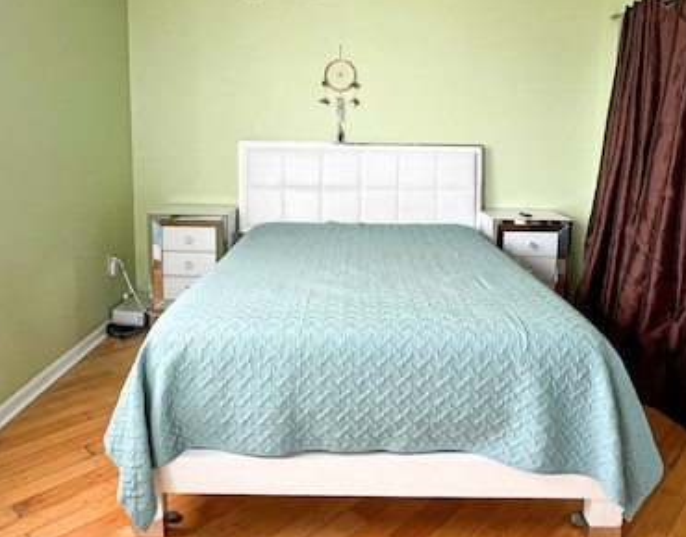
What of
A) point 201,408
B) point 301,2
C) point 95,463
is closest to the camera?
point 201,408

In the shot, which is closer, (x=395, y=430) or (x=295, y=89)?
(x=395, y=430)

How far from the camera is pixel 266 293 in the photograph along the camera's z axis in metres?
1.88

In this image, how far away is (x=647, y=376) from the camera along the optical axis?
2561 mm

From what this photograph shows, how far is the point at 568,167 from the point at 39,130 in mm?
3225

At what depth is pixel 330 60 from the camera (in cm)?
321

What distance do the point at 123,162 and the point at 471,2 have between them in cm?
256

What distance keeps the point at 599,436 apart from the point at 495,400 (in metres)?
0.31

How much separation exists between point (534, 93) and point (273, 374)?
2752 millimetres

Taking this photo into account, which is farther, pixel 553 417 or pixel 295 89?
pixel 295 89

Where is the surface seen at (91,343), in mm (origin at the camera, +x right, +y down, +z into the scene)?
(-1484, 419, 3006)

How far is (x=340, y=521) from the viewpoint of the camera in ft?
6.02

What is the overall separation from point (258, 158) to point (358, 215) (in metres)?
0.78

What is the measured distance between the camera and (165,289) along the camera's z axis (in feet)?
10.2

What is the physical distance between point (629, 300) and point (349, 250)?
4.70 feet

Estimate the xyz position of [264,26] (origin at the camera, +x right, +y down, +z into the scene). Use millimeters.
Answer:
(-531, -1624, 3133)

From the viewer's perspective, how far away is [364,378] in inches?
62.4

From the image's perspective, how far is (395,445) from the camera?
1644 millimetres

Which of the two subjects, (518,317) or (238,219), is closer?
(518,317)

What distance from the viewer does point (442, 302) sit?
72.2 inches

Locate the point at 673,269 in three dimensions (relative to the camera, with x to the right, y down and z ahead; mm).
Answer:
(1541, -18, 2442)

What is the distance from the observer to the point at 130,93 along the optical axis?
323 centimetres

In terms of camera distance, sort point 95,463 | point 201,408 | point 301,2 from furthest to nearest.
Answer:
1. point 301,2
2. point 95,463
3. point 201,408
